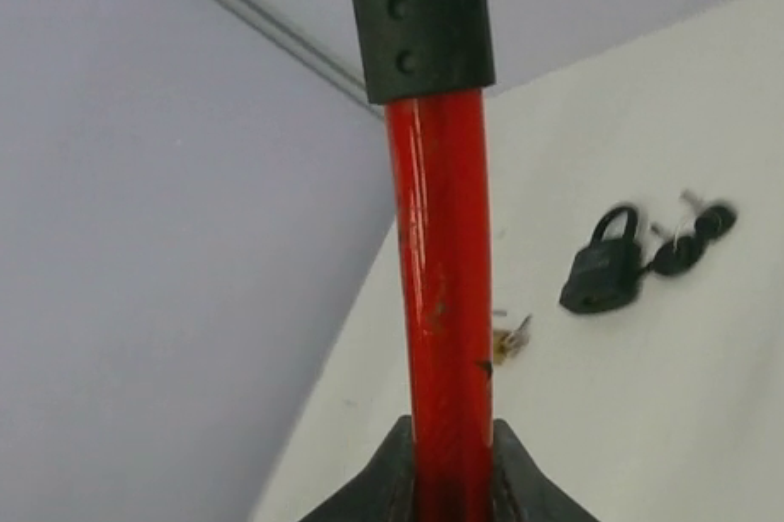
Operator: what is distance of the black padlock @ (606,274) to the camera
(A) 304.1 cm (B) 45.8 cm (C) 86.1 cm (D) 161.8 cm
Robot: B
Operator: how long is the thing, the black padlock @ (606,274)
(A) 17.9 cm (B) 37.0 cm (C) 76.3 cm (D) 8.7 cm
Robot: D
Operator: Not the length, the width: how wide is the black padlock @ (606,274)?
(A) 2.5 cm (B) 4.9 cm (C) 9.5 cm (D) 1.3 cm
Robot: B
